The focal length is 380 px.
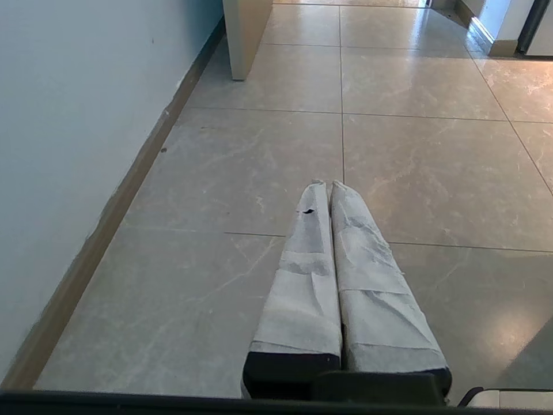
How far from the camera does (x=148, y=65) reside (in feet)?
3.960

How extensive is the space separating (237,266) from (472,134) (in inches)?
38.92

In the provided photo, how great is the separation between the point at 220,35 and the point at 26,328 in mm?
1671

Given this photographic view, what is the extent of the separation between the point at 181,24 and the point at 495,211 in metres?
1.294

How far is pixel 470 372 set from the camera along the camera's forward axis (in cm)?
74.0

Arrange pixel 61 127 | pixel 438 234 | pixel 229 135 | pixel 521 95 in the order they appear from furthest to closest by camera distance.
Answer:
pixel 521 95, pixel 229 135, pixel 438 234, pixel 61 127

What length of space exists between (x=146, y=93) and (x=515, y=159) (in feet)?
4.032

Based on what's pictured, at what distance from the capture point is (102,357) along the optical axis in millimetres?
791

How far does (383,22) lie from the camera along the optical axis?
2.112 meters

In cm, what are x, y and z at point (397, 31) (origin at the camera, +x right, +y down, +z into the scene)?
(65.9, -95.5, 201.3)

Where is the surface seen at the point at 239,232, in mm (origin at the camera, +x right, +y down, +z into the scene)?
(-98, 69, 1021)

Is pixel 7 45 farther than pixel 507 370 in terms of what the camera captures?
No

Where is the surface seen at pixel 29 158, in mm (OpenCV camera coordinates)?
(-472, -94, 735)

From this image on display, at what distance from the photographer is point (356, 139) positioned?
1316 millimetres

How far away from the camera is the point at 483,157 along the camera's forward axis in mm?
1230

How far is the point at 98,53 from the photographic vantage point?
0.942 m

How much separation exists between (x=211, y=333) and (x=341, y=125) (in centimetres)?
89.4

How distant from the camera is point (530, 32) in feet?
5.477

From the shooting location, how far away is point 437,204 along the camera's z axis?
3.548ft

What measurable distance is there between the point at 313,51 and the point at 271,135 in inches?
29.55

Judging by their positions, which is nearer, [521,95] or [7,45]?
[7,45]

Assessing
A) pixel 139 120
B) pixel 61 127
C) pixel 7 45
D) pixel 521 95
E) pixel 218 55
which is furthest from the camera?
pixel 218 55

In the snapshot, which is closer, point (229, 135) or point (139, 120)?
point (139, 120)
